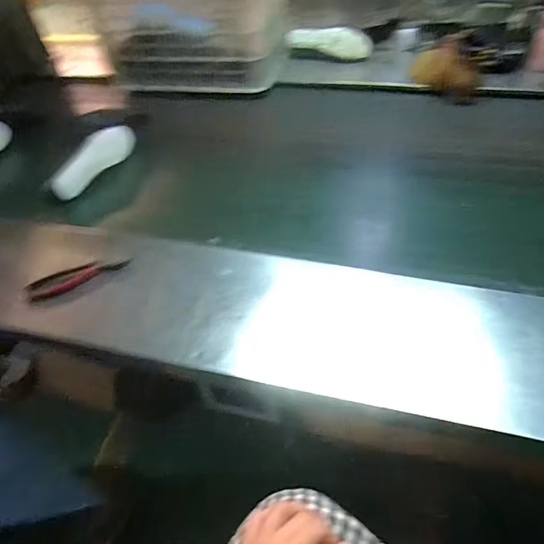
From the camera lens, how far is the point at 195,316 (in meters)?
0.71

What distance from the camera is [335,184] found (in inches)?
58.55

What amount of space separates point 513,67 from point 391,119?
0.38 m

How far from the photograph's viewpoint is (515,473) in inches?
26.35

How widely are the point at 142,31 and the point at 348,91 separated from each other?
66.2cm

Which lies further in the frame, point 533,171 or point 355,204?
point 355,204

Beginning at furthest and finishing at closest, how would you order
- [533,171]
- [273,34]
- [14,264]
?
[14,264], [273,34], [533,171]

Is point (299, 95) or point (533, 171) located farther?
point (299, 95)

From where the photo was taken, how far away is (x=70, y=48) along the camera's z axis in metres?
1.62

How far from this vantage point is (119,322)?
725 millimetres

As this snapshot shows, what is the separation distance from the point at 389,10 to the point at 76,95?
112.1 centimetres

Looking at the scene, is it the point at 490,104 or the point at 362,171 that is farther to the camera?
the point at 362,171

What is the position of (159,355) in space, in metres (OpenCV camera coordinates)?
(-0.178, 0.132, 0.656)

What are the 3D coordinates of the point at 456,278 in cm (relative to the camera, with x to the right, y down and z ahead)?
(58.0, 2.1, 131.2)

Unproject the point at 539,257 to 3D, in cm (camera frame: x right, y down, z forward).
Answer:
(70.6, -3.8, 109.9)

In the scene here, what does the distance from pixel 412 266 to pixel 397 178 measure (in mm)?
299

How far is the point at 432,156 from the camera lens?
1305 mm

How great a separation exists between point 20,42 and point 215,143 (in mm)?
769

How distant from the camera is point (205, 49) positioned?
4.140 ft

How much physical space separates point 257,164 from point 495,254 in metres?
0.83

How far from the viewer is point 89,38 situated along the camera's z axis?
1650mm

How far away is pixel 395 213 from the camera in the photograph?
142.6 centimetres

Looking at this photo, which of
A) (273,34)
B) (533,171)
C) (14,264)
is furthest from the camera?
(14,264)
